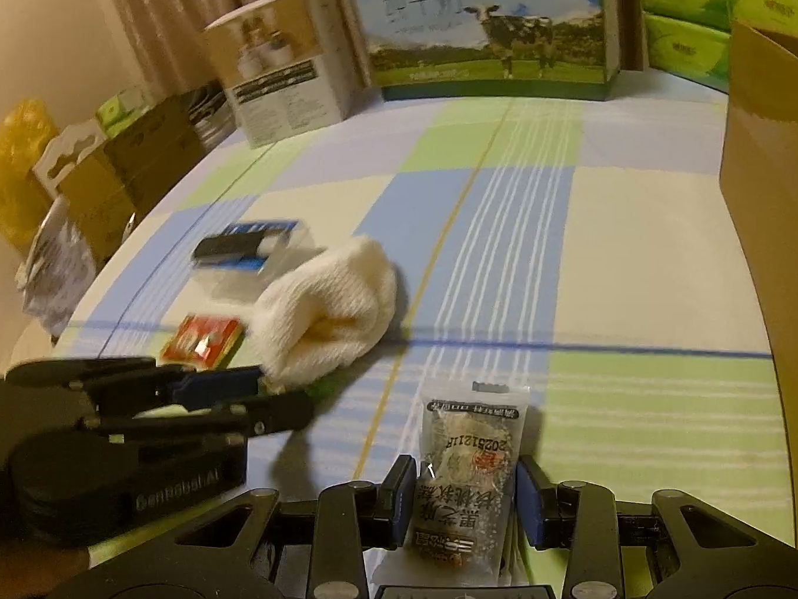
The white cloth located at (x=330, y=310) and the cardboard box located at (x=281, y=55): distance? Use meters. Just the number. 0.387
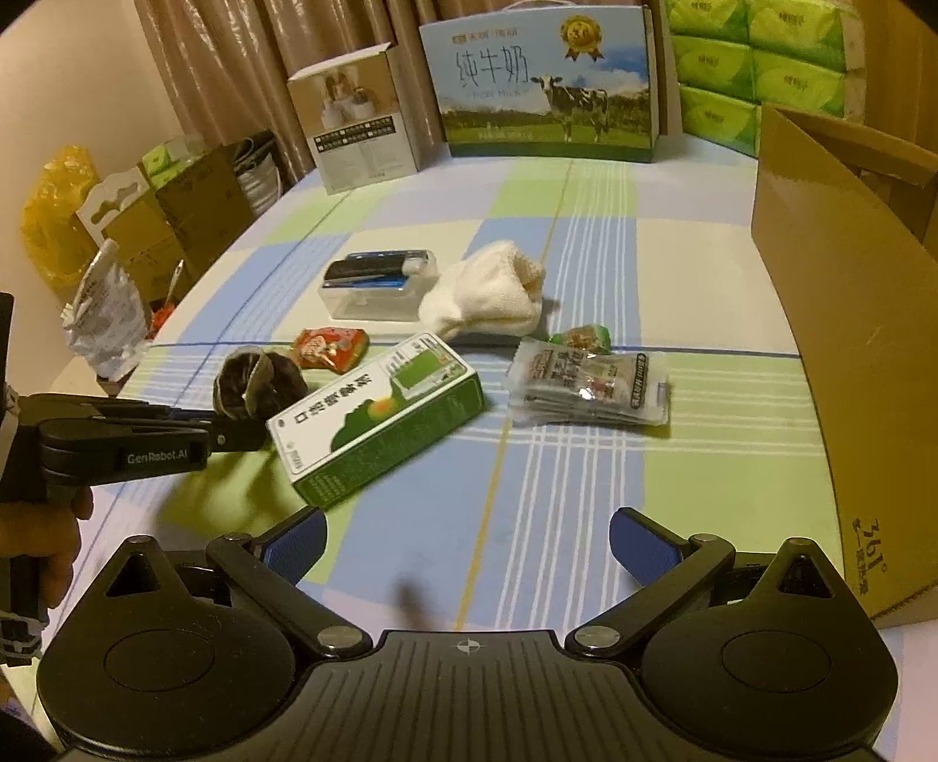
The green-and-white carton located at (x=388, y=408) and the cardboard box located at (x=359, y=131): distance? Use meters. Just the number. 0.432
